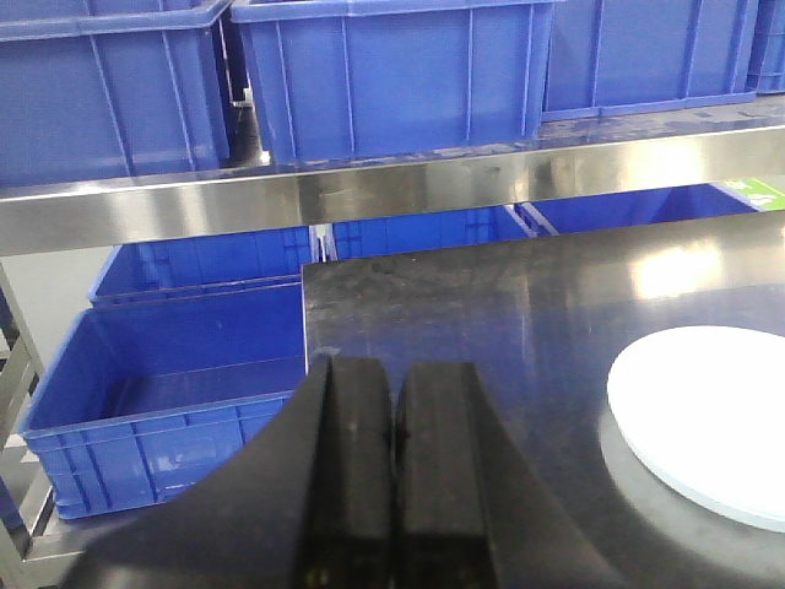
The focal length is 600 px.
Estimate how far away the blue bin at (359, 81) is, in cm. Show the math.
Physical size ≈ 32.3 cm
Endpoints: (250, 81), (543, 81)
Apparent size = 543 - 250 = 293 px
Depth = focal length * physical size / apparent size = 600 * 32.3 / 293 = 66.1 cm
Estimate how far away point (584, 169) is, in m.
0.655
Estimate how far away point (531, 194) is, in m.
0.659
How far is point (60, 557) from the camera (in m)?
0.846
